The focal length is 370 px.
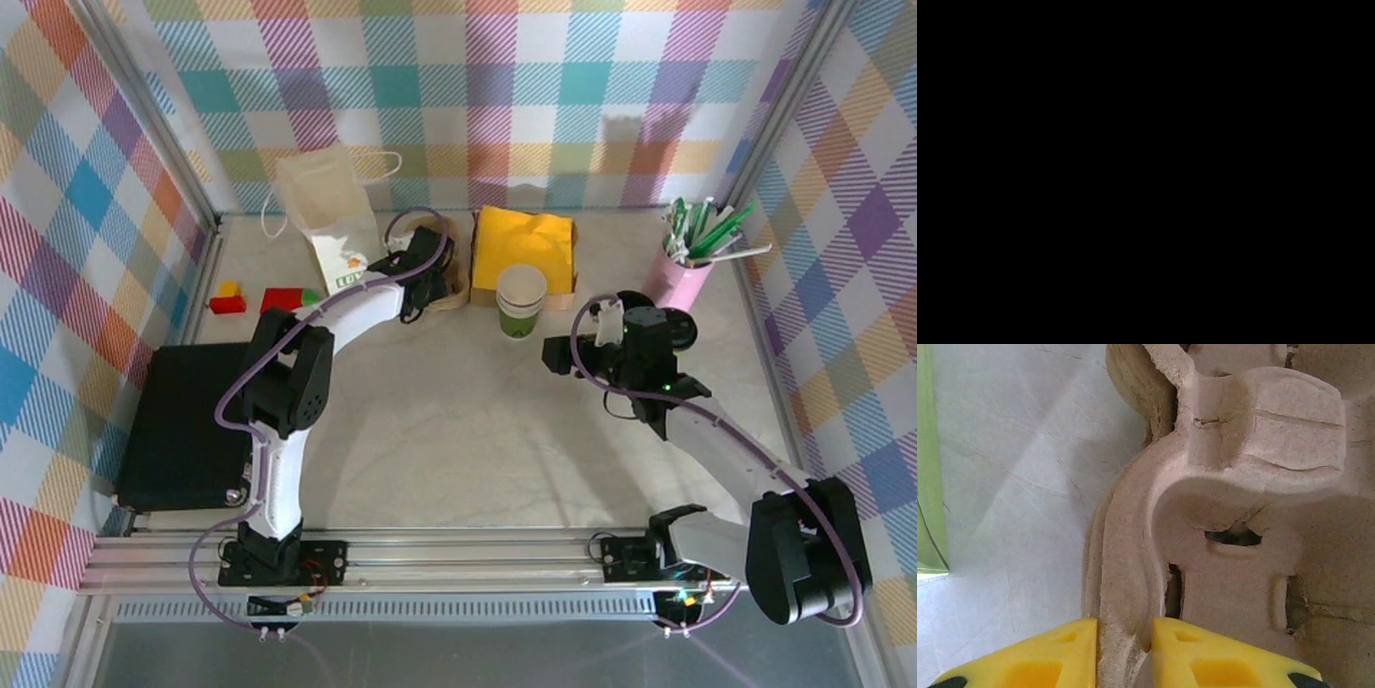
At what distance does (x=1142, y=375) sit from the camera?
11.3 cm

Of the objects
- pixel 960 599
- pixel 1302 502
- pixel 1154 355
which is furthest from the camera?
pixel 960 599

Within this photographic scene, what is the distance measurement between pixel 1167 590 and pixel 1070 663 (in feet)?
0.23

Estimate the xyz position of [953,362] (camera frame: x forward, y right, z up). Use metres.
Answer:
(0.162, -0.090, 0.071)

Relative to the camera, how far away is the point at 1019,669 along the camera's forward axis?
70 millimetres

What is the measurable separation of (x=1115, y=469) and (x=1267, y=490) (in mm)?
77

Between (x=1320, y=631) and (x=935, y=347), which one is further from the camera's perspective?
(x=935, y=347)

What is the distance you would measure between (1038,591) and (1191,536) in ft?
0.23

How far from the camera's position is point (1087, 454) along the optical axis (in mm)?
168

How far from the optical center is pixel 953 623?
0.14 m

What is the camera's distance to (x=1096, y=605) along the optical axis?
0.301ft

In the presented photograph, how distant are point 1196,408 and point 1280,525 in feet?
0.19

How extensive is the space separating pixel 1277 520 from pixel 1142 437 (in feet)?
0.24

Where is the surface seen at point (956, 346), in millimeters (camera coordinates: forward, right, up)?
(164, -89, 80)

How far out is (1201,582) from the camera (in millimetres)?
135

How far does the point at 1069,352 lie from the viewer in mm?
175

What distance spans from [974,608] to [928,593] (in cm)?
1.9

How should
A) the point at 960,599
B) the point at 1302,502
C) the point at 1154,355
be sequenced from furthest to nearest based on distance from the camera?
the point at 960,599, the point at 1302,502, the point at 1154,355

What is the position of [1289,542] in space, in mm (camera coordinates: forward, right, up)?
(140, 53, -10)

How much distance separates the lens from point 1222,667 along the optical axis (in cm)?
7.3

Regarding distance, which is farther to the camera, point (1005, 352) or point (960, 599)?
point (1005, 352)

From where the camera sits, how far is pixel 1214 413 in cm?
10.5
